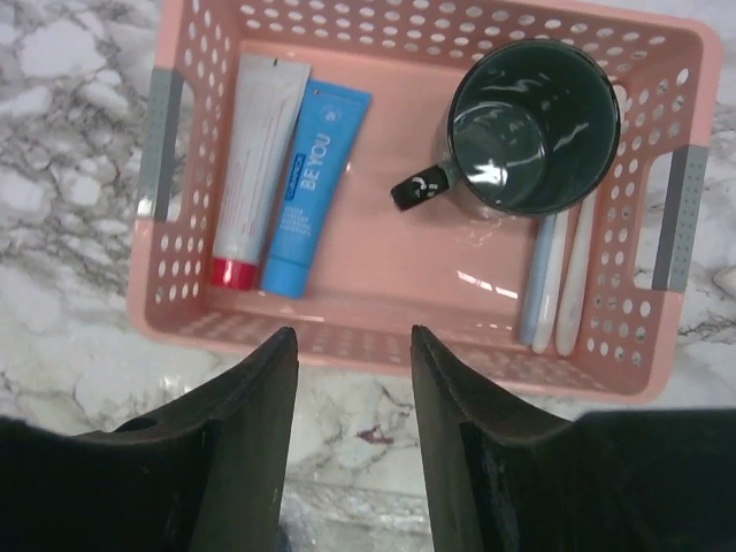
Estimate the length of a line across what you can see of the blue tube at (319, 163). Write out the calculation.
Real span: about 14.8 cm
Opposite edges: (285, 296), (340, 86)
Apparent span = sqrt((340 - 285)^2 + (296 - 86)^2) = 217 px
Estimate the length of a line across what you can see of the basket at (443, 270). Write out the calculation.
Real span: about 29.6 cm
Opposite edges: (146, 142), (696, 217)
Apparent span = sqrt((696 - 146)^2 + (217 - 142)^2) = 555 px
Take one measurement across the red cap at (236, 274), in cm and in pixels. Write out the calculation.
Real span: about 2.6 cm
Opposite edges: (213, 270), (254, 278)
Apparent span = sqrt((254 - 213)^2 + (278 - 270)^2) = 42 px
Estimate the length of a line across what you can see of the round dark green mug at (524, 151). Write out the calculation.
Real span: about 8.5 cm
Opposite edges: (451, 104), (588, 192)
Apparent span = sqrt((588 - 451)^2 + (192 - 104)^2) = 163 px
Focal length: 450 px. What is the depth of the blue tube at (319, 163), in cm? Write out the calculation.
Distance from the camera = focal length * real span / apparent span = 450 * 14.8 / 217 = 30.7 cm
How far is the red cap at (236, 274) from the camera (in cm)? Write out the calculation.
Distance from the camera = focal length * real span / apparent span = 450 * 2.6 / 42 = 27.9 cm
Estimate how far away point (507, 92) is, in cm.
28.5
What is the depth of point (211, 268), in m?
0.313
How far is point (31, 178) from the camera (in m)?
0.317
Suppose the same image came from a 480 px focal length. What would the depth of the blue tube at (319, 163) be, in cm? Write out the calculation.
Distance from the camera = focal length * real span / apparent span = 480 * 14.8 / 217 = 32.7 cm
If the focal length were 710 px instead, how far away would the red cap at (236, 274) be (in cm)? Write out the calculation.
Distance from the camera = focal length * real span / apparent span = 710 * 2.6 / 42 = 44.0 cm
